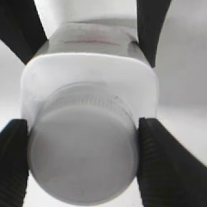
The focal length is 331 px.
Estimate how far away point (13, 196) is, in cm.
9.7
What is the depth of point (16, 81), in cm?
23.7
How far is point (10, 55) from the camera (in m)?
0.233
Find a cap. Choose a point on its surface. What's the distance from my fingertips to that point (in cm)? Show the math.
Where the fingertips would meet: pixel (84, 144), depth ~ 12.1 cm
Cap: pixel (82, 156), depth ~ 11.0 cm
Ahead = object depth - fingertip depth = 11.0 - 12.1 = -1.1 cm
Right of the fingertips ~ 0.0 cm
Down from the fingertips ~ 0.1 cm
Total distance = sqrt(ahead**2 + right**2 + down**2) = sqrt((-1.1)**2 + 0.0**2 + 0.1**2) = 1.1 cm
